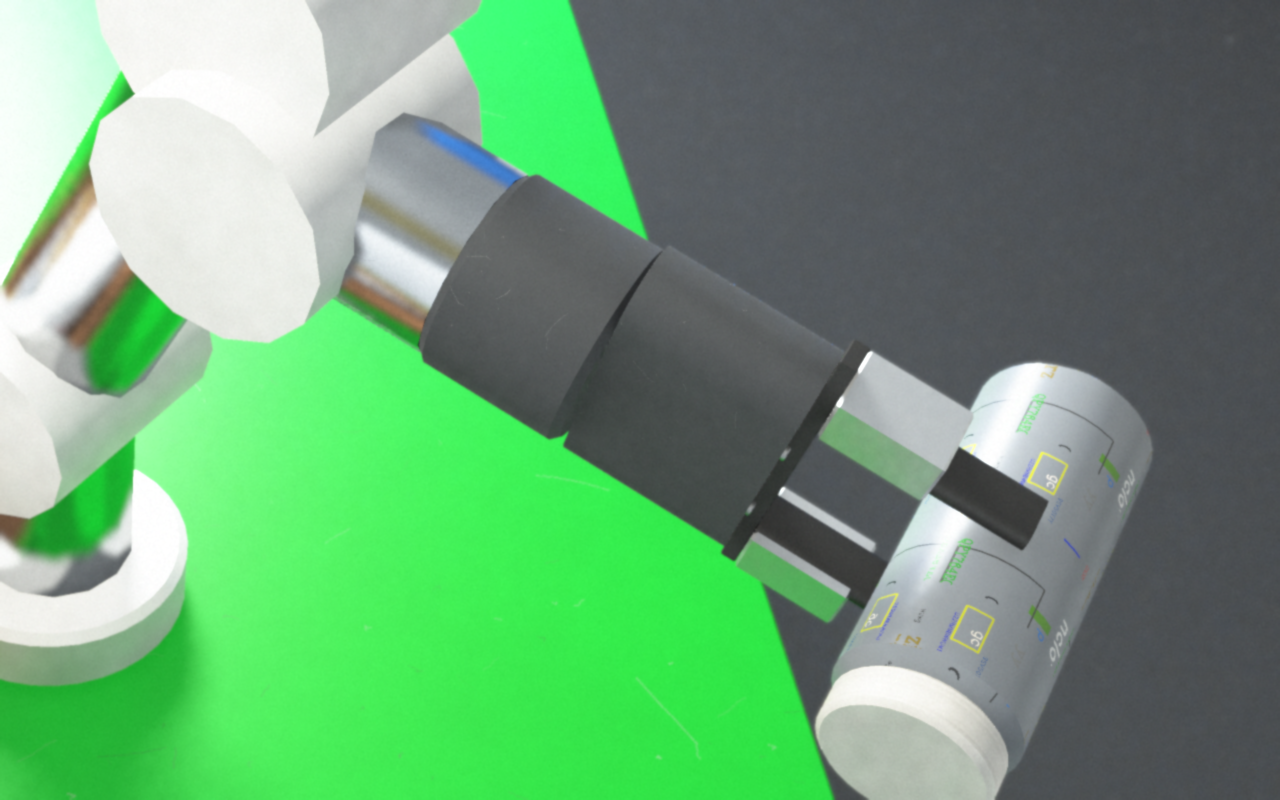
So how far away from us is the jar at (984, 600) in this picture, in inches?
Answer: approx. 23.3 inches
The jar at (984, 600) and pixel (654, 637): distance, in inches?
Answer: approx. 15.0 inches
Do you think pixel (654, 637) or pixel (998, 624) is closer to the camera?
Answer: pixel (998, 624)
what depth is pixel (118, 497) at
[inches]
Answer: approx. 33.3 inches
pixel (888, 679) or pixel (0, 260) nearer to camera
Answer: pixel (888, 679)
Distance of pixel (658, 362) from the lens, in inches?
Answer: approx. 24.1 inches
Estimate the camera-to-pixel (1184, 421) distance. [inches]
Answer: approx. 88.0 inches
